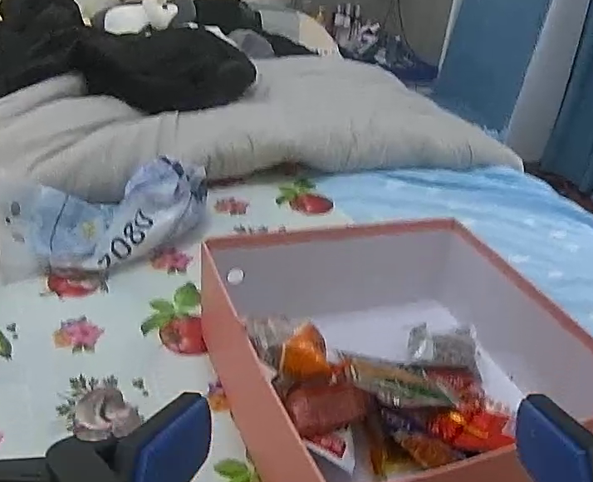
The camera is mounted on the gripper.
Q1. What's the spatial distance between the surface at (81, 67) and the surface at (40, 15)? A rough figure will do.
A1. 23 cm

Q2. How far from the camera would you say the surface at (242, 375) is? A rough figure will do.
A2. 51 cm

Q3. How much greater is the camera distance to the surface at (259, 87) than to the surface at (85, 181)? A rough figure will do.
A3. 36 cm

